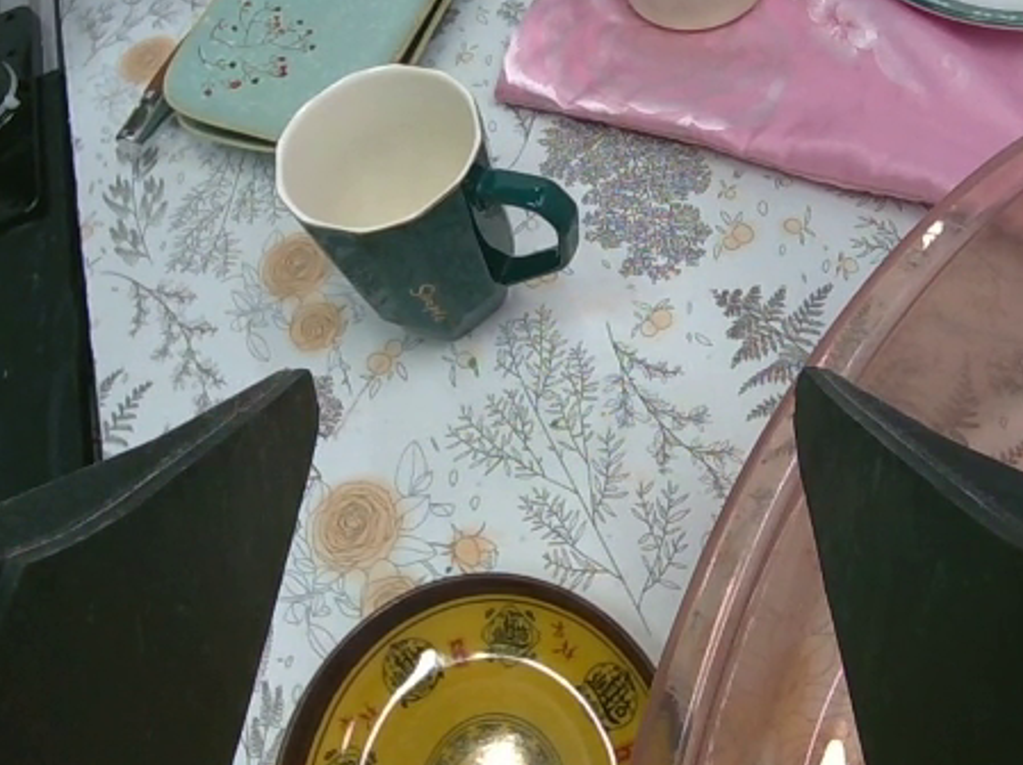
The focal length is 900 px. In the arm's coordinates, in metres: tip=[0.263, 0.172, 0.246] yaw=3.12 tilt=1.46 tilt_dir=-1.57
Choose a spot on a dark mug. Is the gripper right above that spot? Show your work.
Dark mug: pixel (386, 176)
Going straight down, the gripper lands at: (642, 646)
Offset right in the image ≈ -0.087 m
Offset up in the image ≈ 0.160 m
Image right, in the arm's axes = (cos(yaw), sin(yaw)) = (cos(3.12), sin(3.12)) = (-1.000, 0.022)
Image up, in the arm's axes = (-sin(yaw), cos(yaw)) = (-0.022, -1.000)
Move = offset right × image right + offset up × image up = -0.087 × (-1.000, 0.022) + 0.160 × (-0.022, -1.000) = (0.083, -0.162) m
New position = tip + move = (0.263, 0.172) + (0.083, -0.162) = (0.346, 0.010) m
Length of the move = √(0.083² + (-0.162)²) = 0.182 m
Lined up (within 0.02 m)? 0.182 ≥ 0.02, so no
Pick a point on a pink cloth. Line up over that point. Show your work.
Pink cloth: pixel (837, 85)
Going straight down, the gripper lands at: (642, 646)
Offset right in the image ≈ 0.109 m
Offset up in the image ≈ 0.265 m
Image right, in the arm's axes = (cos(yaw), sin(yaw)) = (cos(3.12), sin(3.12)) = (-1.000, 0.022)
Image up, in the arm's axes = (-sin(yaw), cos(yaw)) = (-0.022, -1.000)
Move = offset right × image right + offset up × image up = 0.109 × (-1.000, 0.022) + 0.265 × (-0.022, -1.000) = (-0.115, -0.263) m
New position = tip + move = (0.263, 0.172) + (-0.115, -0.263) = (0.148, -0.091) m
Length of the move = √((-0.115)² + (-0.263)²) = 0.287 m
Lined up to begin with (within 0.02 m)? 0.287 ≥ 0.02, so no
